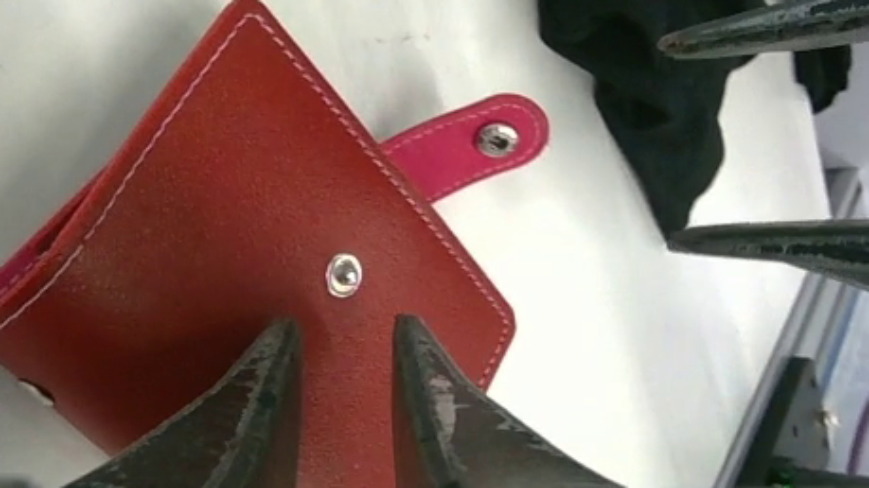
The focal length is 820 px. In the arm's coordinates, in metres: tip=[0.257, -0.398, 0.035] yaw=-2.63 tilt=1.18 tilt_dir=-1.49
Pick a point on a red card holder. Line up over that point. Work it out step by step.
Red card holder: pixel (248, 220)
Where the gripper would land: (313, 335)
Offset right in the image ≈ -0.016 m
Offset up in the image ≈ 0.020 m
Image right, in the arm's axes = (cos(yaw), sin(yaw)) = (cos(-2.63), sin(-2.63)) = (-0.872, -0.490)
Image up, in the arm's axes = (-sin(yaw), cos(yaw)) = (0.490, -0.872)
Move = offset right × image right + offset up × image up = -0.016 × (-0.872, -0.490) + 0.020 × (0.490, -0.872) = (0.024, -0.010) m
Target = tip + move = (0.257, -0.398) + (0.024, -0.010) = (0.281, -0.408) m
Length of the move = √(0.024² + (-0.010)²) = 0.026 m
Lined up before the move (within 0.02 m)? 0.026 ≥ 0.02, so no
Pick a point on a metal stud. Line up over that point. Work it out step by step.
Metal stud: pixel (498, 137)
Where the gripper would land: (313, 335)
Offset right in the image ≈ 0.052 m
Offset up in the image ≈ 0.045 m
Image right, in the arm's axes = (cos(yaw), sin(yaw)) = (cos(-2.63), sin(-2.63)) = (-0.872, -0.490)
Image up, in the arm's axes = (-sin(yaw), cos(yaw)) = (0.490, -0.872)
Move = offset right × image right + offset up × image up = 0.052 × (-0.872, -0.490) + 0.045 × (0.490, -0.872) = (-0.023, -0.065) m
Target = tip + move = (0.257, -0.398) + (-0.023, -0.065) = (0.234, -0.463) m
Length of the move = √((-0.023)² + (-0.065)²) = 0.069 m
Lined up before the move (within 0.02 m)? 0.069 ≥ 0.02, so no
